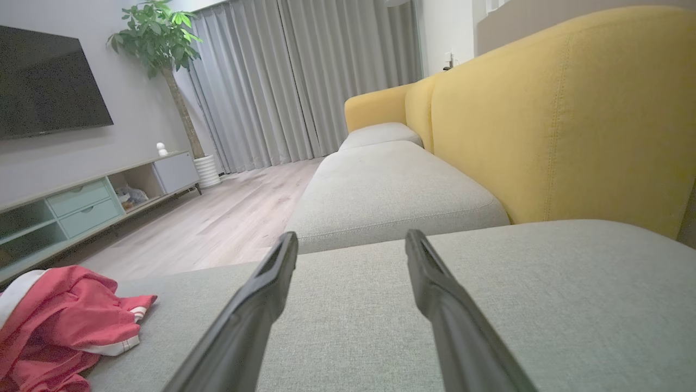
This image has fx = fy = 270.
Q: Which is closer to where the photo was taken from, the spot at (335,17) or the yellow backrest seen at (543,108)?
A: Should be the yellow backrest seen at (543,108).
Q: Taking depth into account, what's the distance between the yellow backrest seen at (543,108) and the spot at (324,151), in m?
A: Roughly 3.3 metres.
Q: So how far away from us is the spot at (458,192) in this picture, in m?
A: About 0.7 metres from the camera.
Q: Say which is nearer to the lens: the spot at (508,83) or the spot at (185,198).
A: The spot at (508,83) is the nearer one.
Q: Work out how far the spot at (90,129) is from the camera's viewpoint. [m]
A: 2.2 metres or so.
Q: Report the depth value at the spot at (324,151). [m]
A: Roughly 3.7 metres.
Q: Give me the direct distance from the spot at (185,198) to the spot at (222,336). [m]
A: They're about 3.3 metres apart.
